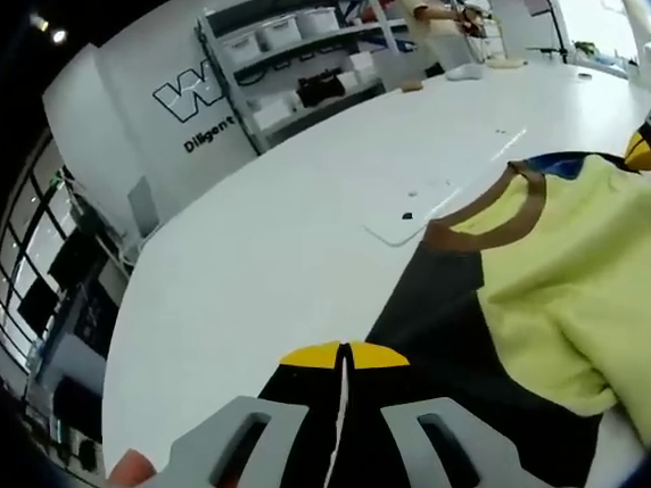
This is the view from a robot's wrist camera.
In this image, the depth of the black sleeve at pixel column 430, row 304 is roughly thirteen centimetres.
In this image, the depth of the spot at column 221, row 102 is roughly one hundred eighty-one centimetres.
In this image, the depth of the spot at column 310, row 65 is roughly two hundred centimetres.
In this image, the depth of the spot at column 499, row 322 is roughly nine centimetres.
